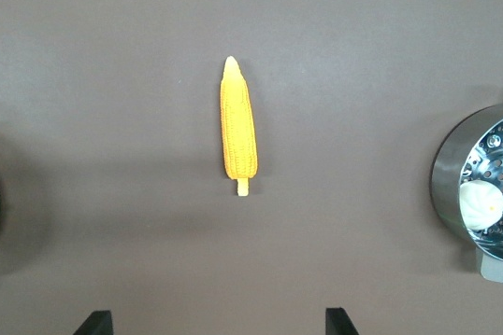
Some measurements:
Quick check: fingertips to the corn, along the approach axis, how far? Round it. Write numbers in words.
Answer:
fifteen inches
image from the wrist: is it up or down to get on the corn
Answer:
up
